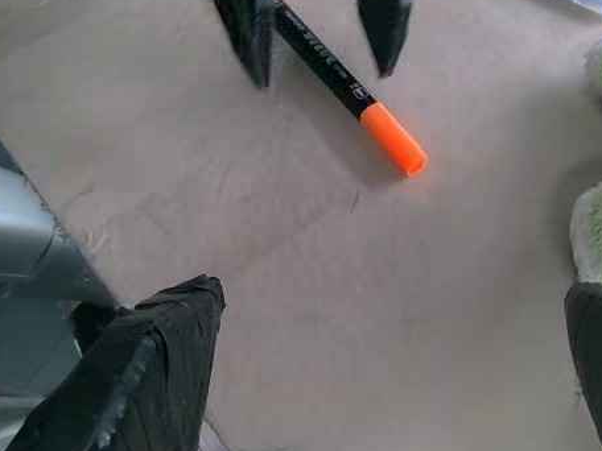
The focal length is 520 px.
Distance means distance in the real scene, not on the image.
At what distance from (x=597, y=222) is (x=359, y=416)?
0.10 meters

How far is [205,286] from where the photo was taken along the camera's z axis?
3.86 inches

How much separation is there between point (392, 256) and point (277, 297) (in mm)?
43

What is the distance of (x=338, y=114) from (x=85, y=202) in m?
0.10

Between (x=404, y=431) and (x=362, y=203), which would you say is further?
(x=362, y=203)

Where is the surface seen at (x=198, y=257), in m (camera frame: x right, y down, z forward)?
(-0.035, 0.012, 0.184)

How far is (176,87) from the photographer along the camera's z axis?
0.704 ft

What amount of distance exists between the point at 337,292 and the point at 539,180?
88 mm

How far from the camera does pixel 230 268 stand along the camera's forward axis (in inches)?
7.16

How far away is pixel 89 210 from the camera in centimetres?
19.2

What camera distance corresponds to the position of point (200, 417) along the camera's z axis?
87 mm

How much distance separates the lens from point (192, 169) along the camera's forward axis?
19.9 centimetres

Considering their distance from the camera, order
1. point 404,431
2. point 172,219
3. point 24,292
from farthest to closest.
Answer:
point 24,292 → point 172,219 → point 404,431

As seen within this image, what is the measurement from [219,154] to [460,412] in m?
0.12

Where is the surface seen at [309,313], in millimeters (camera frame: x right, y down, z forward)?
(3, 30, 174)

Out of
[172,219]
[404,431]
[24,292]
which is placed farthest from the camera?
[24,292]

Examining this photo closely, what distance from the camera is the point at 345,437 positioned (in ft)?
0.51

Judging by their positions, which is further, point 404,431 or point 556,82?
point 556,82

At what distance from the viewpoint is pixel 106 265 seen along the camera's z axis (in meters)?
0.18

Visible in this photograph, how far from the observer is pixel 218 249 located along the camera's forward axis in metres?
0.18

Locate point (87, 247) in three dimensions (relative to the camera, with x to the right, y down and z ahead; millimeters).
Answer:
(-74, 8, 187)

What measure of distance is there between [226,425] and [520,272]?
11.1 cm
